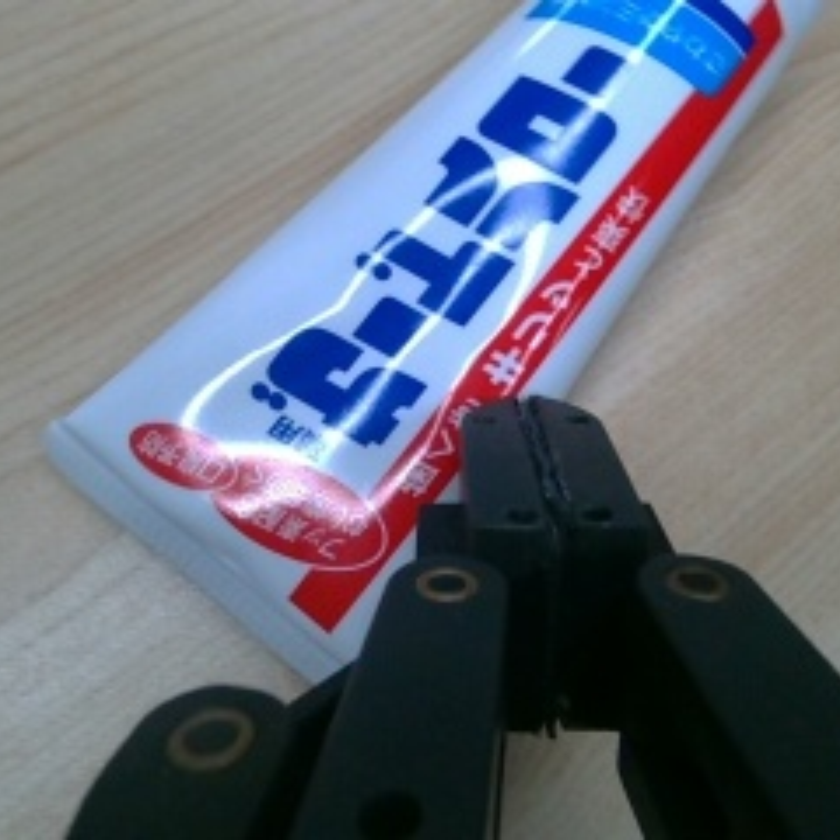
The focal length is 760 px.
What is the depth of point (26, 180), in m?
0.130
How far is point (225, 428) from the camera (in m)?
0.113
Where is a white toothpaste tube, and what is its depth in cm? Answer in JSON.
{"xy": [425, 302], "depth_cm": 12.2}
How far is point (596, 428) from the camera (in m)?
0.093
